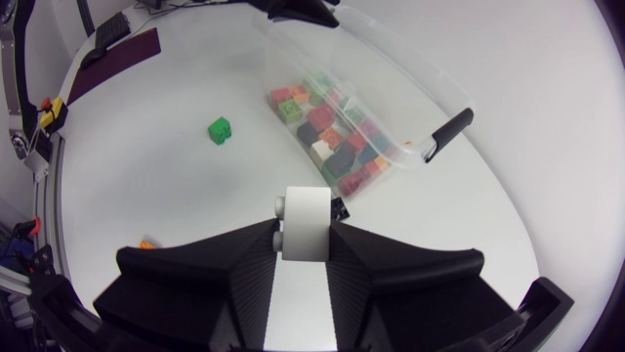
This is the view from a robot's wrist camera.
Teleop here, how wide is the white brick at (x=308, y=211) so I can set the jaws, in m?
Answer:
The width of the white brick at (x=308, y=211) is 0.021m.
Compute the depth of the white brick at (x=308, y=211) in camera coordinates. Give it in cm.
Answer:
The camera is separated from the white brick at (x=308, y=211) by 9.2cm.
